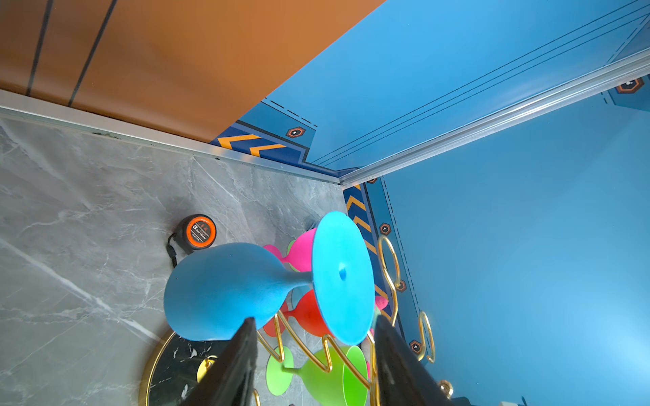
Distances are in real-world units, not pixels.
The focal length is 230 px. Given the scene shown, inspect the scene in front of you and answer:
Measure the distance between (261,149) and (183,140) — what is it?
180mm

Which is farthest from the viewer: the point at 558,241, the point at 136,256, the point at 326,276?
the point at 558,241

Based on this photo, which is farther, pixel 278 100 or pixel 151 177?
pixel 278 100

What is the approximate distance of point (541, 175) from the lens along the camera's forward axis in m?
0.64

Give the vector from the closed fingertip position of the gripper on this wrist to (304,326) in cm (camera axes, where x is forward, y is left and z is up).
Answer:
(30.0, 2.4, -15.7)

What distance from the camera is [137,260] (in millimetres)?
309

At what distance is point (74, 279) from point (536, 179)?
984 millimetres

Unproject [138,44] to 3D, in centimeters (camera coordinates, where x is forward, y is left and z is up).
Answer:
(25.7, 20.3, 16.4)

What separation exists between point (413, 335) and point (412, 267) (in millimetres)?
221

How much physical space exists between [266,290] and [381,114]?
49.1 cm

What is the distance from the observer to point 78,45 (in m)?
0.24

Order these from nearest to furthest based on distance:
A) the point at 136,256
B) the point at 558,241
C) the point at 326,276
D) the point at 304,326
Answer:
1. the point at 326,276
2. the point at 136,256
3. the point at 304,326
4. the point at 558,241

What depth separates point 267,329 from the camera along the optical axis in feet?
1.43

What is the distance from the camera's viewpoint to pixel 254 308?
16.9 centimetres

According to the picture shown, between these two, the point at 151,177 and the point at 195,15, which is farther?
the point at 151,177

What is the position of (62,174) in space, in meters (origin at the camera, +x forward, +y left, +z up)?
(0.272, 0.306, 0.028)

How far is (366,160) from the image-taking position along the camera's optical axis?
2.729 ft

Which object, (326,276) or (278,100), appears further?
(278,100)

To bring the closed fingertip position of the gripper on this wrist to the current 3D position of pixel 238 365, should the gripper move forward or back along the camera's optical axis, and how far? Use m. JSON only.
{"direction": "back", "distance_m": 0.028}

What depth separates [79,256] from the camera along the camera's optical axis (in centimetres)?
26.5

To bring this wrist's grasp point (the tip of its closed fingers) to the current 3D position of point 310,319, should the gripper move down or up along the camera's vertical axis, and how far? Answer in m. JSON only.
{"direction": "down", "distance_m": 0.137}

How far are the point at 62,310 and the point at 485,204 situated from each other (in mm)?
924

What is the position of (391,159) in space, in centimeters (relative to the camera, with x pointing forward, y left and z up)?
(84.4, -27.1, 13.7)

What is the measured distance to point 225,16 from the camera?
0.821 ft

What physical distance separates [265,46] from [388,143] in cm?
52.0

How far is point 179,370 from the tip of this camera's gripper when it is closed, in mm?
315

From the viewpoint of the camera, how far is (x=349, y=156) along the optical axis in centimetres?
75.2
